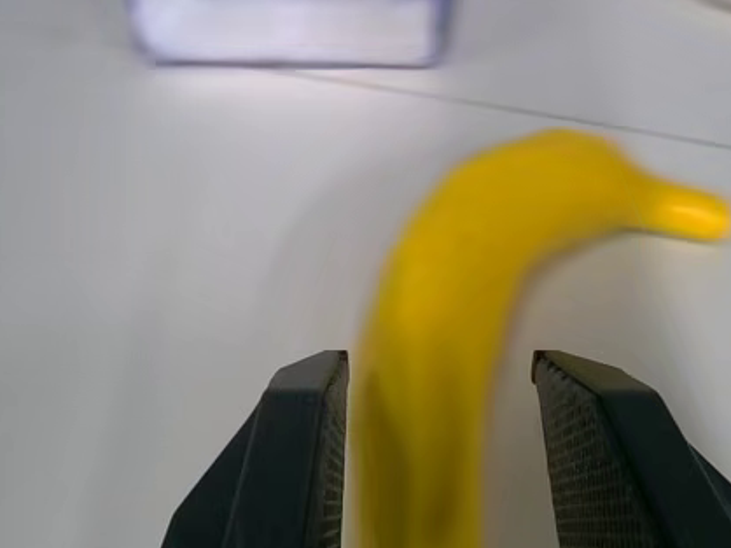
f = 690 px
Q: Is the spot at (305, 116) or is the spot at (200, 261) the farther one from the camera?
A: The spot at (305, 116).
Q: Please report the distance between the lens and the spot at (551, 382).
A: 9.7 centimeters, roughly.
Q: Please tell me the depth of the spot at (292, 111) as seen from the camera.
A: The camera is 22.9 centimeters from the spot at (292, 111).
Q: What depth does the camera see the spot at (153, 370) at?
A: Roughly 15.9 centimeters from the viewpoint.
